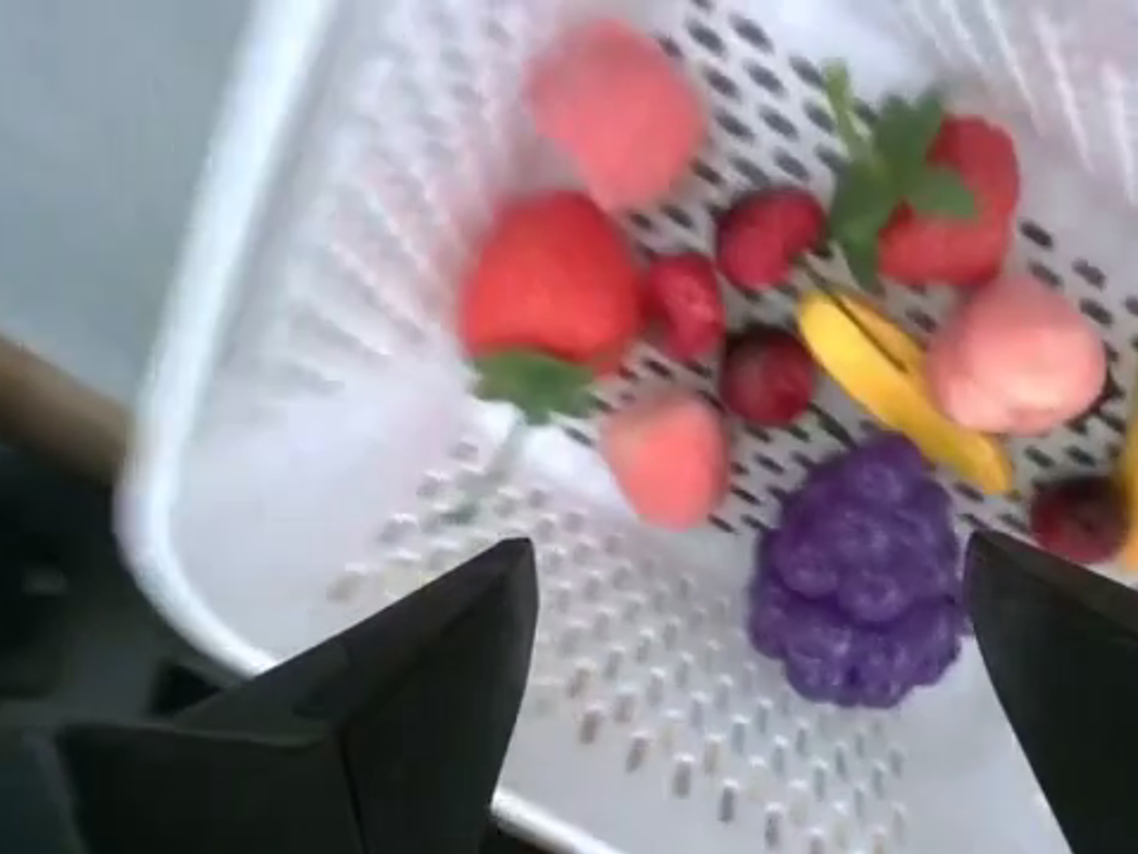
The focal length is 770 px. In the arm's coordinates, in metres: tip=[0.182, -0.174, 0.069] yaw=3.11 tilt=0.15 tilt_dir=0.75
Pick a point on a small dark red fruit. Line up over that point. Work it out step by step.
Small dark red fruit: at (767, 365)
Going straight down, the gripper lands at: (756, 386)
Error right in the picture ~ 0.003 m
Error up in the picture ~ 0.004 m
Picture right, in the arm's axes = (cos(yaw), sin(yaw)) = (cos(3.11), sin(3.11)) = (-1.000, 0.032)
Picture up, in the arm's axes = (-sin(yaw), cos(yaw)) = (-0.032, -1.000)
Move = error right * picture right + error up * picture up = 0.003 * (-1.000, 0.032) + 0.004 * (-0.032, -1.000) = (-0.003, -0.004) m
Target = tip + move = (0.182, -0.174) + (-0.003, -0.004) = (0.179, -0.178) m
Distance to move = sqrt((-0.003)**2 + (-0.004)**2) = 0.005 m
Lined up before moving (within 0.02 m)? 0.005 < 0.02, so yes
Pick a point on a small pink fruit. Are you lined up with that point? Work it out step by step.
Small pink fruit: at (660, 436)
Going straight down, the gripper lands at: (756, 386)
Error right in the picture ~ -0.021 m
Error up in the picture ~ -0.012 m
Picture right, in the arm's axes = (cos(yaw), sin(yaw)) = (cos(3.11), sin(3.11)) = (-1.000, 0.032)
Picture up, in the arm's axes = (-sin(yaw), cos(yaw)) = (-0.032, -1.000)
Move = error right * picture right + error up * picture up = -0.021 * (-1.000, 0.032) + (-0.012) * (-0.032, -1.000) = (0.021, 0.011) m
Target = tip + move = (0.182, -0.174) + (0.021, 0.011) = (0.203, -0.163) m
Distance to move = sqrt(0.021**2 + 0.011**2) = 0.024 m
Lined up (within 0.02 m)? 0.024 >= 0.02, so no
